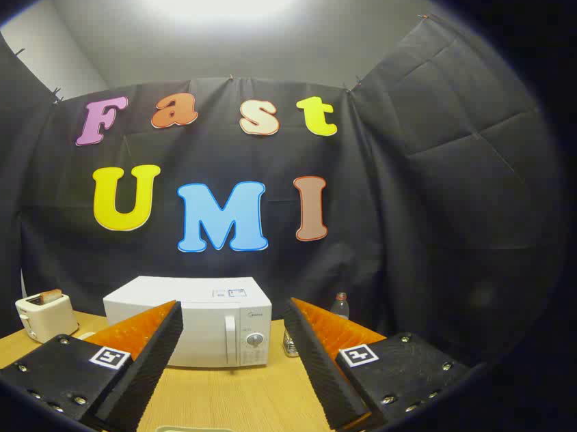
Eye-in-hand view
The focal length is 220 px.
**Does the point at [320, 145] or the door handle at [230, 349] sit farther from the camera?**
The point at [320, 145].

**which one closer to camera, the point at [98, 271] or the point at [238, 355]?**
The point at [238, 355].

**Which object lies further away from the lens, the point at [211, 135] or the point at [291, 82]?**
The point at [291, 82].

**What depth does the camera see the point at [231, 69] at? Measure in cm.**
Approx. 172.5 centimeters.

